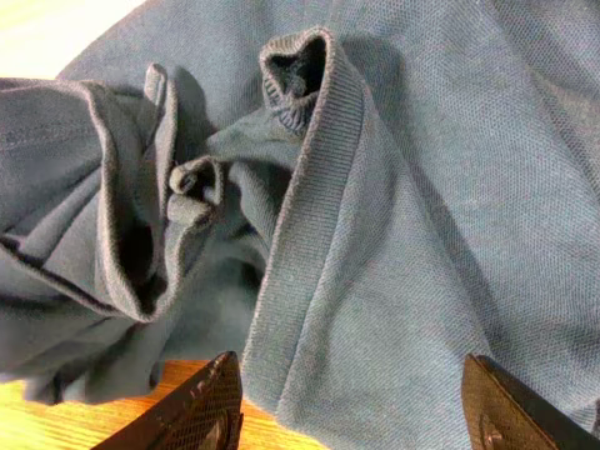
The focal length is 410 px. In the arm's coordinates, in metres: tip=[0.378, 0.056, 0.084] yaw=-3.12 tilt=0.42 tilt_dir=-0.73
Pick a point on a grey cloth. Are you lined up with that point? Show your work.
Grey cloth: at (385, 199)
Where the gripper would land: (412, 295)
Offset right in the picture ≈ -0.011 m
Offset up in the picture ≈ 0.035 m
Picture right, in the arm's axes = (cos(yaw), sin(yaw)) = (cos(-3.12), sin(-3.12)) = (-1.000, -0.022)
Picture up, in the arm's axes = (-sin(yaw), cos(yaw)) = (0.022, -1.000)
Move = offset right * picture right + offset up * picture up = -0.011 * (-1.000, -0.022) + 0.035 * (0.022, -1.000) = (0.012, -0.035) m
Goal = tip + move = (0.378, 0.056) + (0.012, -0.035) = (0.390, 0.021) m
Length of the move = sqrt(0.012^2 + (-0.035)^2) = 0.037 m
Lined up (within 0.02 m)? 0.037 >= 0.02, so no
